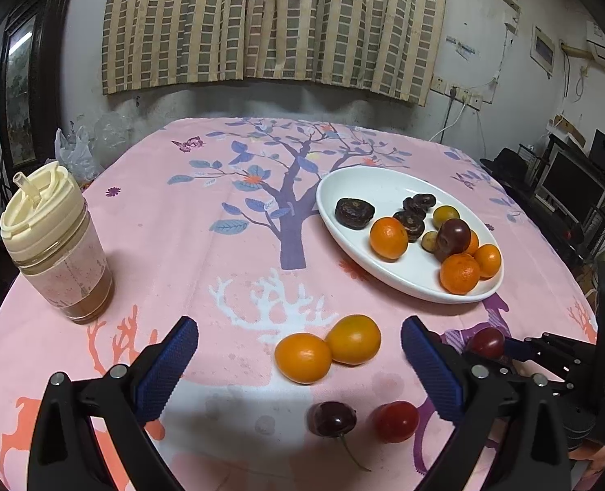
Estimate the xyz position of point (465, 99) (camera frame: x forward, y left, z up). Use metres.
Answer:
(0.896, -0.812, 0.732)

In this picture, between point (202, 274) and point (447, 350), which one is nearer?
point (447, 350)

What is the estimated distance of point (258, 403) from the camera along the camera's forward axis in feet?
0.456

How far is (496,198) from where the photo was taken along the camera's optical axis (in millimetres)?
439

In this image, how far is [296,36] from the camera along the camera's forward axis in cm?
66.5

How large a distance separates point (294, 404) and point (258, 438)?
3.4cm

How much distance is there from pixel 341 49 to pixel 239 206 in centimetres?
83.9

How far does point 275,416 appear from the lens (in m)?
0.134

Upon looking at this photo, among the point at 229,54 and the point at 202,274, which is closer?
the point at 202,274

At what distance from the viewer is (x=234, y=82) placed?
2.813 ft

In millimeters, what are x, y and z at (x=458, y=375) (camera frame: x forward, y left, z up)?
(62, -51, -42)

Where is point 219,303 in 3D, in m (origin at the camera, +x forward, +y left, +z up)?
(0.193, 0.067, -0.047)

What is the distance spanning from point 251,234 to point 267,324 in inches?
4.28

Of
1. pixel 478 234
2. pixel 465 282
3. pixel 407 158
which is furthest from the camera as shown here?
pixel 407 158

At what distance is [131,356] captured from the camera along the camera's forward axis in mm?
139

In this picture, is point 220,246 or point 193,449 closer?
point 193,449

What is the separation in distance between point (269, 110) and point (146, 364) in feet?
3.574

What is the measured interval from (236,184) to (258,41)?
73.5cm

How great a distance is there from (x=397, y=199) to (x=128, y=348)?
1.218 feet

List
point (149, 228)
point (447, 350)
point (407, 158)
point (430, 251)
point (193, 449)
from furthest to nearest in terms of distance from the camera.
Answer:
point (407, 158), point (430, 251), point (149, 228), point (193, 449), point (447, 350)

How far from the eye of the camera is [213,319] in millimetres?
181

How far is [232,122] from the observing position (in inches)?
21.59

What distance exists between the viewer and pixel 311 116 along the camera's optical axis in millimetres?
987
